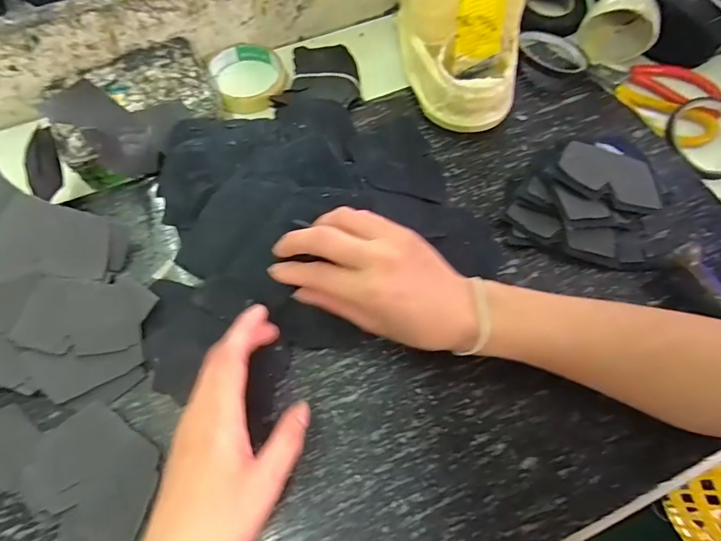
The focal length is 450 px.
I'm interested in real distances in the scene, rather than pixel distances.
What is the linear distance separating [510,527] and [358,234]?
219 millimetres

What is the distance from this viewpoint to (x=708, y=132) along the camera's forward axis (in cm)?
47.7

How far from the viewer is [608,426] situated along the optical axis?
339mm

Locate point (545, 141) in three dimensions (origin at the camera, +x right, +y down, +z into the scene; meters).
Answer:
(0.179, -0.127, 0.447)

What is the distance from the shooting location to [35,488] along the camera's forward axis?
0.291m

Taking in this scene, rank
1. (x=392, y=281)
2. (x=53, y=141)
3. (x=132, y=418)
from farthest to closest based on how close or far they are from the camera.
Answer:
(x=53, y=141) > (x=132, y=418) > (x=392, y=281)

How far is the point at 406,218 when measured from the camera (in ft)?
1.213

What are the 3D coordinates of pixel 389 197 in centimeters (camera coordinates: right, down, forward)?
(2.3, -6.2, 37.6)

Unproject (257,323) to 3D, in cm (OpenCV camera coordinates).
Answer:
(-6.8, 3.5, 29.2)

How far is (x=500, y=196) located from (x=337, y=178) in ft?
0.522

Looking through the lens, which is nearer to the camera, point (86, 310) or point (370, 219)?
point (370, 219)

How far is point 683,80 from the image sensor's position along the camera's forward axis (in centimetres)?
49.2

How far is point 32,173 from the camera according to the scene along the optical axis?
346 mm

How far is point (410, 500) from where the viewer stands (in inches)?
12.24

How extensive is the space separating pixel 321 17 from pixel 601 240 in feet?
1.243

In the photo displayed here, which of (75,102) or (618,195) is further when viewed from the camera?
(618,195)

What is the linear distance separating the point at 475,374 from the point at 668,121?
329 millimetres

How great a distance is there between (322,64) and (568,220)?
29.9 cm

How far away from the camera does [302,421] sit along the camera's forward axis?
284 millimetres

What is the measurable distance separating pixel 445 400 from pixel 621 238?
206mm

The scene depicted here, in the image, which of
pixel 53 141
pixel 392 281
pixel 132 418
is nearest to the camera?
pixel 392 281

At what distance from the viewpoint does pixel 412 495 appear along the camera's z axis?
1.025ft

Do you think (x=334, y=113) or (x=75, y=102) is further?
(x=334, y=113)
